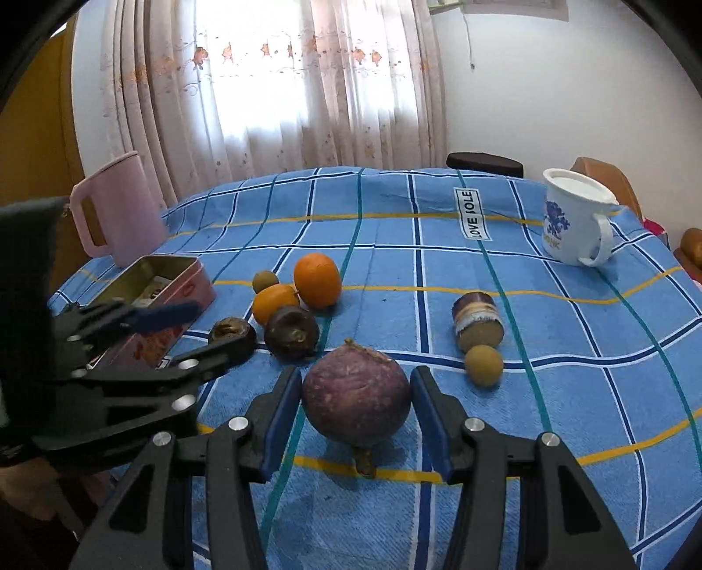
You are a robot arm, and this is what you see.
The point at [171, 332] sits 209 mm from the camera.
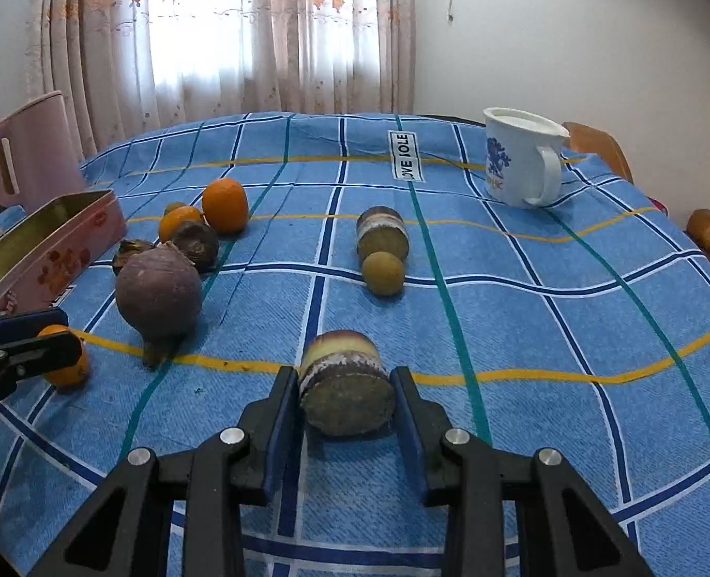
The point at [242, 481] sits 62 mm from the camera.
